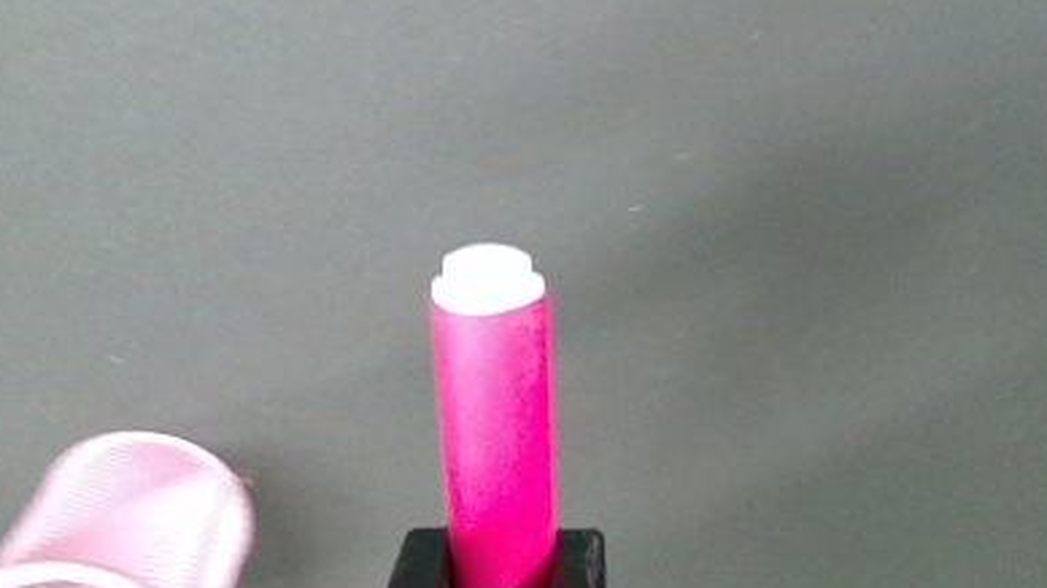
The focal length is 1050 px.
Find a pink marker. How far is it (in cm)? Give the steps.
Position in the image: (489, 295)
Edges: (455, 562), (552, 559)
Size in the image = √((552 − 455)² + (562 − 559)²) = 97 px
Physical size ≈ 1.3 cm
Distance from the camera = focal length × physical size ÷ size in the image = 1050 × 1.3 ÷ 97 = 14.1 cm
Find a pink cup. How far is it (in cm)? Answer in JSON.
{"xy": [117, 497], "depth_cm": 38.8}
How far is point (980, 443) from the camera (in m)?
0.458
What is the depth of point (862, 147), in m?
0.411
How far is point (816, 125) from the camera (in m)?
0.407
